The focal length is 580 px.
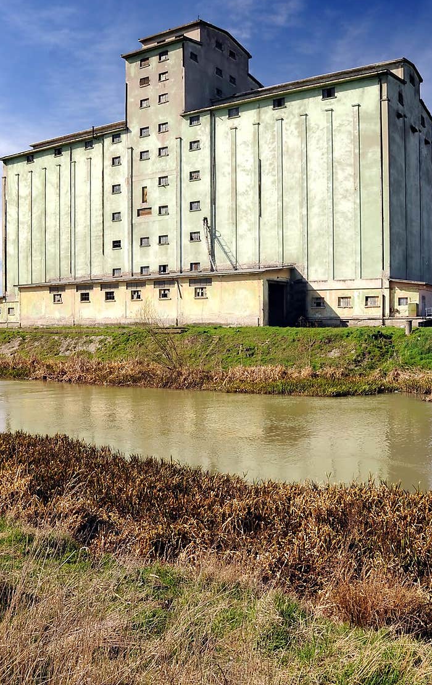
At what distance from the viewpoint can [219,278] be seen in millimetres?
38106

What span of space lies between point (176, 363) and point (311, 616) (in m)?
25.7

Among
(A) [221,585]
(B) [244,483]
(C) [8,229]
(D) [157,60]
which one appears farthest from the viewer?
(C) [8,229]

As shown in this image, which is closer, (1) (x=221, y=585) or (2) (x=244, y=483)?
(1) (x=221, y=585)

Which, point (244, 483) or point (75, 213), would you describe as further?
point (75, 213)

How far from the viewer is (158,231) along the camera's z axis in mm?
46361

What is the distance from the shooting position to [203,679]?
3453 mm

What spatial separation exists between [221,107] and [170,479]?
1555 inches

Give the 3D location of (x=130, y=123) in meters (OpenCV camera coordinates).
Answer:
(-6.95, -17.76, 48.49)

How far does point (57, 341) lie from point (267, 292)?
14.3m

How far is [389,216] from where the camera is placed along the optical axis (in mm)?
37013

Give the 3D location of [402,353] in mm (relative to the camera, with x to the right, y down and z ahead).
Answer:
(8875, 552, 27560)

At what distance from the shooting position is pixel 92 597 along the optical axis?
14.7 feet

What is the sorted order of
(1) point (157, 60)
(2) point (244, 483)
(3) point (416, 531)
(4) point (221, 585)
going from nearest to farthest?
(4) point (221, 585) < (3) point (416, 531) < (2) point (244, 483) < (1) point (157, 60)

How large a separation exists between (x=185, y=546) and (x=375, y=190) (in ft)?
113

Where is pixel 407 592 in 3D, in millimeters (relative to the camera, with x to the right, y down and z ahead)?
(1739, 2270, 5140)

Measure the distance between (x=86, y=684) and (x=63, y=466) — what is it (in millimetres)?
6798

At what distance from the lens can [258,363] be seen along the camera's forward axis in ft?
94.4

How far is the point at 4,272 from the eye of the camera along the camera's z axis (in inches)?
2225

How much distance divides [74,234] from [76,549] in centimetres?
4752

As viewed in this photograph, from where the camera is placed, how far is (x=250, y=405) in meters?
20.9

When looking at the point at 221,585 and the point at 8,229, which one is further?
the point at 8,229

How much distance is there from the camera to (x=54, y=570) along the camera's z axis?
18.2 ft
